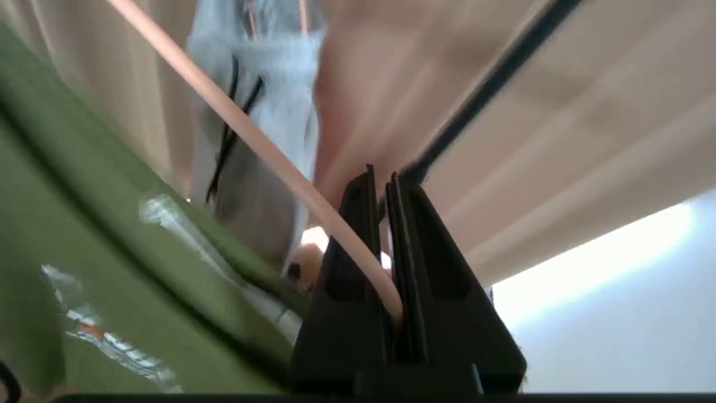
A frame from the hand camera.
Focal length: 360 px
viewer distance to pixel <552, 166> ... 79 centimetres
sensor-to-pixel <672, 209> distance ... 77 centimetres
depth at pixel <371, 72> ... 70 centimetres
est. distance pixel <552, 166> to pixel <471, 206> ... 23 centimetres
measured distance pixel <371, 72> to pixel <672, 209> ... 70 centimetres
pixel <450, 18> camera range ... 60 centimetres
